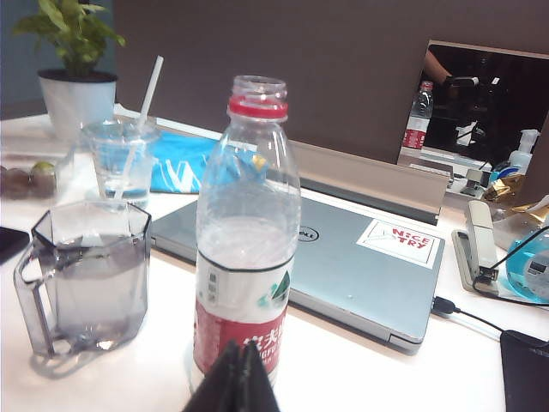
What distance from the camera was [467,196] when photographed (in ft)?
2.255

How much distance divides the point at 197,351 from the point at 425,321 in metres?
0.214

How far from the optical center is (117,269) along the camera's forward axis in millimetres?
280

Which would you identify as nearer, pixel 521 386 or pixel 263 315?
pixel 263 315

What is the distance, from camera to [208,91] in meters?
0.863

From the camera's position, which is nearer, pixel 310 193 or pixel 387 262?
pixel 387 262

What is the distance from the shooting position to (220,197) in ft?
0.695

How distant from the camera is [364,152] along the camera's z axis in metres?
0.746

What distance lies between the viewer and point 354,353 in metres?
0.342

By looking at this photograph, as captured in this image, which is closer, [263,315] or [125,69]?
[263,315]

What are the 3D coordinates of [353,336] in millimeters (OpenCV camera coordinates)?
(69, 121, 362)

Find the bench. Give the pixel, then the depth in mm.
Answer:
(343,361), 331 mm

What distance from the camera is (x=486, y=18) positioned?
1.950 ft

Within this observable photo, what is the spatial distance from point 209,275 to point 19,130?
761mm

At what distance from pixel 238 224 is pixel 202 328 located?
0.266 ft

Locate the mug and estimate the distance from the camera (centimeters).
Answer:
(87,278), 26.9 centimeters

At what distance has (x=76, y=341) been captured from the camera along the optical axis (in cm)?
29.3

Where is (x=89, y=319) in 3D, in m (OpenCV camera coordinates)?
(-0.140, 0.085, 0.289)

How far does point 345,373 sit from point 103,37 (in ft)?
2.253
